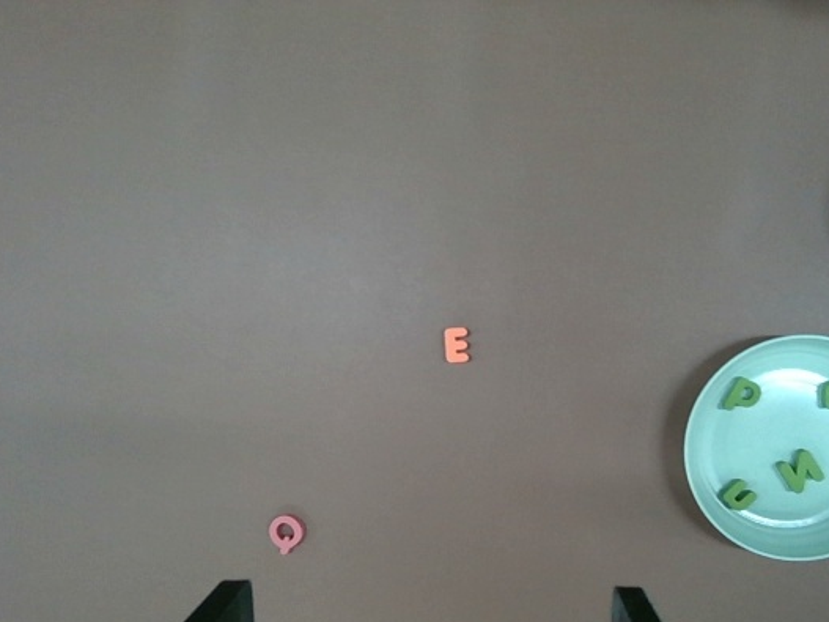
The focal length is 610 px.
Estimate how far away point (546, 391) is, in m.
0.564
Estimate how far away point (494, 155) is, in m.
0.550
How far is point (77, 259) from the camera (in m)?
0.592
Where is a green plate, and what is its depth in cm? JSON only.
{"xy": [804, 433], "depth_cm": 54.3}
